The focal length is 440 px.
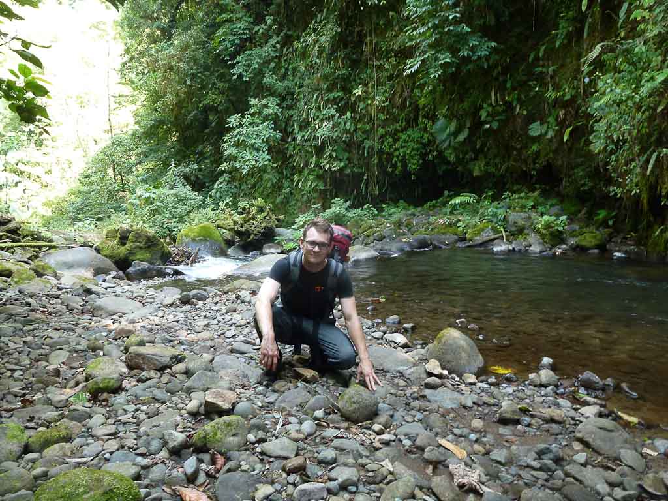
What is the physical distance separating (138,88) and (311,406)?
58.1ft

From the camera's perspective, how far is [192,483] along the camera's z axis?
75.6 inches

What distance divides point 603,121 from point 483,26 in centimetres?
526

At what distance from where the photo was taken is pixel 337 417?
256cm

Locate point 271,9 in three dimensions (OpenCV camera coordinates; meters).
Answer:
(-2.19, -8.39, 15.23)

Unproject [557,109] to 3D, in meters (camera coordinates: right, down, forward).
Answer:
(5.23, -3.31, 10.24)

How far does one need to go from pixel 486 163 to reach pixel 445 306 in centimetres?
838

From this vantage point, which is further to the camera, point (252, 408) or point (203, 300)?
point (203, 300)

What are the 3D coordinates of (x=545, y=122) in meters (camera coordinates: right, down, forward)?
(5.17, -3.14, 10.72)

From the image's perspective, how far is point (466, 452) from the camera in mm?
2330

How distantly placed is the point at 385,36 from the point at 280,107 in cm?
440

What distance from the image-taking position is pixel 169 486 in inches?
73.6

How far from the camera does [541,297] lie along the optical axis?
18.9 ft

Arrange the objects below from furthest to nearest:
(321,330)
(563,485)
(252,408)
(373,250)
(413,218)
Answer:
(413,218) > (373,250) > (321,330) > (252,408) > (563,485)

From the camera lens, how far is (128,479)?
1.74 m

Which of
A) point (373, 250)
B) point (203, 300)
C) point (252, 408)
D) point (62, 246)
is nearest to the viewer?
point (252, 408)

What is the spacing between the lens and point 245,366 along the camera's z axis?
3229 millimetres

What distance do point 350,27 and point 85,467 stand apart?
13.7m

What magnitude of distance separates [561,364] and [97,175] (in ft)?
60.1

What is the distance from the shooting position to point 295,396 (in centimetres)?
274

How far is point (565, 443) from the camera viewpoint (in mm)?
2465

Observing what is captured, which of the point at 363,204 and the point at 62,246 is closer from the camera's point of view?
the point at 62,246
